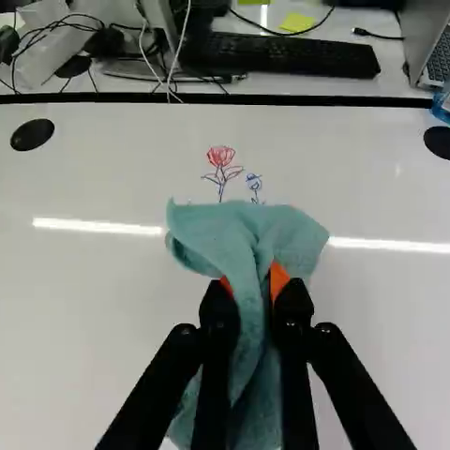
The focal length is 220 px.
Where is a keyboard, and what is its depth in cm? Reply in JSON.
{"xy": [217, 51], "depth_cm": 49.1}
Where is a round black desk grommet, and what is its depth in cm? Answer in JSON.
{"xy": [443, 141], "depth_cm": 43.3}
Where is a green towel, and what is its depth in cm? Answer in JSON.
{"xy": [232, 239], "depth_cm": 14.8}
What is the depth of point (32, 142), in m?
0.437
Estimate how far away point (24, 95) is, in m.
0.490
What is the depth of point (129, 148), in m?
0.431
